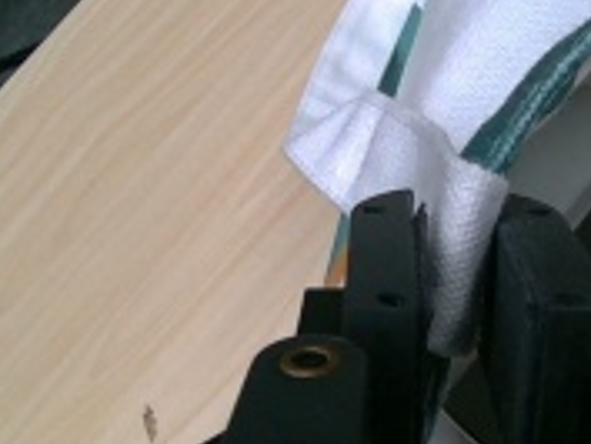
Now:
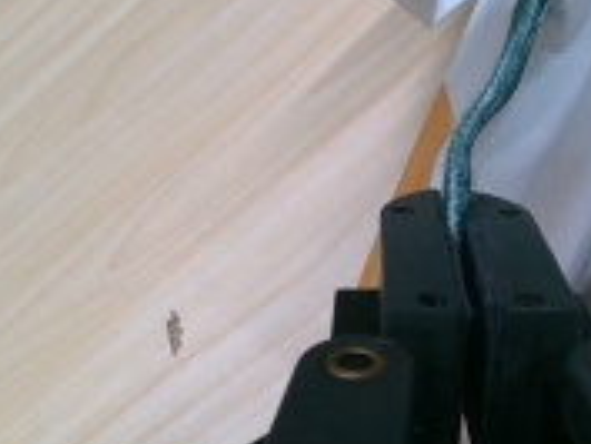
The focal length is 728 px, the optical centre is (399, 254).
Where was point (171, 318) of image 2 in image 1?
[147, 412]
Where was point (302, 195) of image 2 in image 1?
[240, 293]
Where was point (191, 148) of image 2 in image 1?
[148, 264]
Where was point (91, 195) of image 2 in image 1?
[71, 315]
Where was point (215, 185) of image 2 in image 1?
[170, 293]
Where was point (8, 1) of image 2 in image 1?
out of view
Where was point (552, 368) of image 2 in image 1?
on the gripper
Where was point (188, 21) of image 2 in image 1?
[134, 156]
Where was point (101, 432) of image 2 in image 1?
out of view
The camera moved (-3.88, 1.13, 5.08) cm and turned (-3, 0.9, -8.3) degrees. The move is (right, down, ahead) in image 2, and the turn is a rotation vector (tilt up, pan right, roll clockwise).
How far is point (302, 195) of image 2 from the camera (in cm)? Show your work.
In image 1: (240, 293)
Lens distortion: small
With the camera's turn undone = (240, 293) rotated by (3, -0.9, 8.3) degrees = (227, 231)
Shift in x = 227 - 302 = -75 px
Pixels from centre = 227 - 399 = -172 px
Depth = (focal length * move right - pixels from centre * move ahead) / shift = (728 * (-3.88) - (-172) * 5.08) / (-75) = (-2824.64 - (-873.76)) / (-75) = -1950.88 / (-75) = 26.0 cm
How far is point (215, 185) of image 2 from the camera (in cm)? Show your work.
In image 1: (170, 293)
Lens distortion: small
With the camera's turn undone = (170, 293) rotated by (3, -0.9, 8.3) degrees = (157, 221)
Shift in x = 157 - 215 = -58 px
Pixels from centre = 157 - 399 = -242 px
Depth = (focal length * move right - pixels from centre * move ahead) / shift = (728 * (-3.88) - (-242) * 5.08) / (-58) = (-2824.64 - (-1229.36)) / (-58) = -1595.28 / (-58) = 27.5 cm
